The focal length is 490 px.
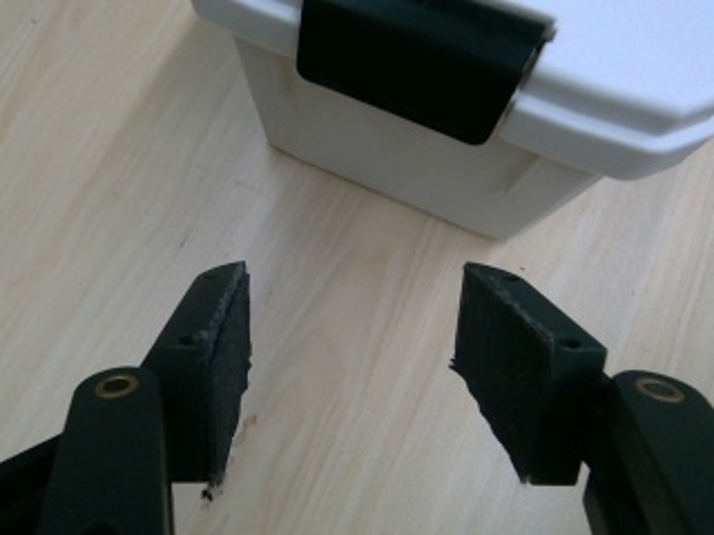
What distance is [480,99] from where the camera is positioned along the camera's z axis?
143 mm

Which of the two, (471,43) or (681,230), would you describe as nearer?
(471,43)

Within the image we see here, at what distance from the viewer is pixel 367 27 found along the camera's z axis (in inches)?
5.53

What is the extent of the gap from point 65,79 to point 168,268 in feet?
0.49

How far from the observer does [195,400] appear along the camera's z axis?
71 mm

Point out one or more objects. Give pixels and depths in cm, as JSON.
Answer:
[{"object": "latch", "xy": [420, 61], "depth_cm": 14.1}]

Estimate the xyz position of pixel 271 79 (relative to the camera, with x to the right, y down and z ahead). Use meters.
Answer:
(-0.037, -0.081, 0.204)

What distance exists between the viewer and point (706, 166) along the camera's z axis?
0.29 metres

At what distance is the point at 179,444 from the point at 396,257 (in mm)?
206

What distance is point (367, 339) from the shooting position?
0.26m

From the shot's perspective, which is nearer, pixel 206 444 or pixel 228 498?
pixel 206 444

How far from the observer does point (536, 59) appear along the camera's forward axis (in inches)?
5.44

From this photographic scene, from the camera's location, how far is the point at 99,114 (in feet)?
0.94

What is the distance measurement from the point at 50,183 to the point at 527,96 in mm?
265

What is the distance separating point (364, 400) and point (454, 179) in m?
0.12

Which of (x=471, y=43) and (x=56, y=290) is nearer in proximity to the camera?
(x=471, y=43)

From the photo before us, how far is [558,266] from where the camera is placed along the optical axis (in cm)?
27.3

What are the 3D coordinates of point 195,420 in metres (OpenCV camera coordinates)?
(-0.025, 0.023, 0.072)
